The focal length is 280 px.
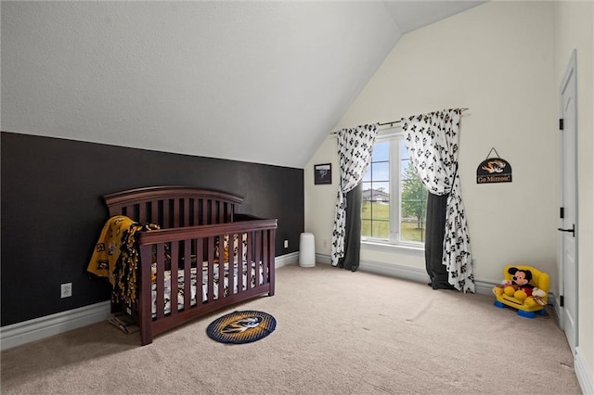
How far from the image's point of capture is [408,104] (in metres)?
3.52

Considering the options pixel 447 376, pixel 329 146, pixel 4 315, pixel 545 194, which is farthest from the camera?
pixel 329 146

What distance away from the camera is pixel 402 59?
11.8 ft

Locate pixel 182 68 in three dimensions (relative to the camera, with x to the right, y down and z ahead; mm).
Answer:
(-950, -1073, 2332)

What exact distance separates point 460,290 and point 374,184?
5.38 feet

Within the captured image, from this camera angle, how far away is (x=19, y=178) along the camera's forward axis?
2.05 meters

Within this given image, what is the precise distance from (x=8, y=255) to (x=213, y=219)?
1.71m

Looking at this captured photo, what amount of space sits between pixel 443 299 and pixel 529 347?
0.92m

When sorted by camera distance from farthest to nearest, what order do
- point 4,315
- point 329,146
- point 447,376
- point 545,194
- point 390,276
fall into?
1. point 329,146
2. point 390,276
3. point 545,194
4. point 4,315
5. point 447,376

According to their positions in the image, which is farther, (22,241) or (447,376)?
(22,241)

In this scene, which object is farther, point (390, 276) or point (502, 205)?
point (390, 276)

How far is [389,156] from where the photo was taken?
3.80 meters

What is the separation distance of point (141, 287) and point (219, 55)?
196 centimetres

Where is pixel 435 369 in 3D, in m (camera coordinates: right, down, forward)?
(0.86, 1.06, 1.74)

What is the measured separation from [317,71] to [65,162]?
257 cm

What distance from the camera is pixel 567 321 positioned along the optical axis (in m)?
2.06

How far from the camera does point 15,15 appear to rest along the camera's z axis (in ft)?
5.22

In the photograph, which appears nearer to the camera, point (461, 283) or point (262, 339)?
point (262, 339)

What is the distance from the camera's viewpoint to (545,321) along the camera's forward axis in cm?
236

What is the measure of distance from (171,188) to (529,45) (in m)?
3.82

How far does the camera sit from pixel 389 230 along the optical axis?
3818mm

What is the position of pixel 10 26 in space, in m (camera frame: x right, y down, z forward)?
(-1.64, -0.98, 1.62)

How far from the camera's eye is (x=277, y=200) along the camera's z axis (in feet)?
14.0
